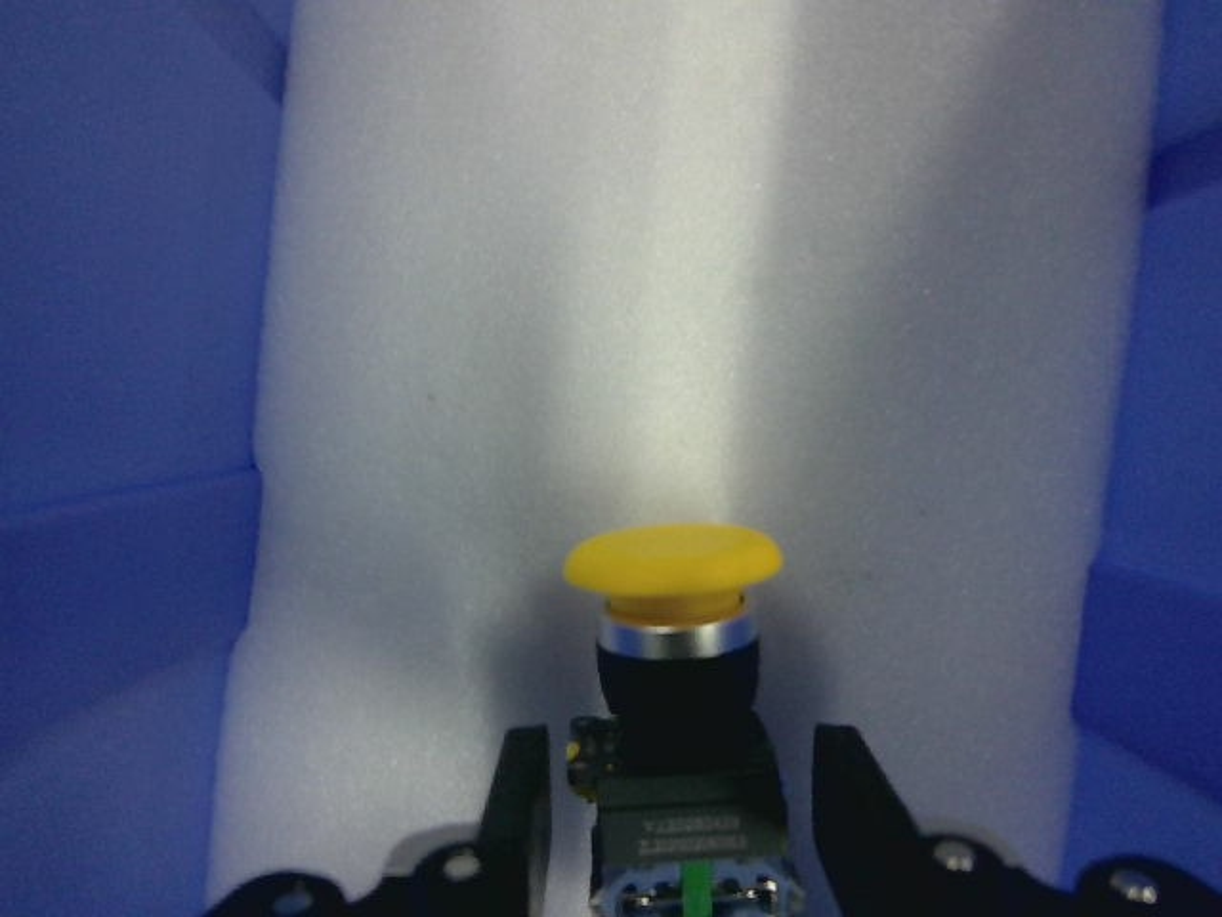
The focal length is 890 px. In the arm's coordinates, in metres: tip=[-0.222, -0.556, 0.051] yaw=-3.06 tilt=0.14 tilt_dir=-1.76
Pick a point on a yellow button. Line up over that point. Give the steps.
Yellow button: pixel (663, 574)
Spot straight below the gripper: (680, 778)
Gap right in the picture ≈ -0.003 m
Gap up in the picture ≈ 0.038 m
Picture right, in the arm's axes = (cos(yaw), sin(yaw)) = (cos(-3.06), sin(-3.06)) = (-0.997, -0.082)
Picture up, in the arm's axes = (-sin(yaw), cos(yaw)) = (0.082, -0.997)
Move = gap right × picture right + gap up × picture up = -0.003 × (-0.997, -0.082) + 0.038 × (0.082, -0.997) = (0.006, -0.038) m
New position = tip + move = (-0.222, -0.556) + (0.006, -0.038) = (-0.216, -0.594) m
Distance to move = √(0.006² + (-0.038)²) = 0.038 m
Lined up already (within 0.02 m)? 0.038 ≥ 0.02, so no
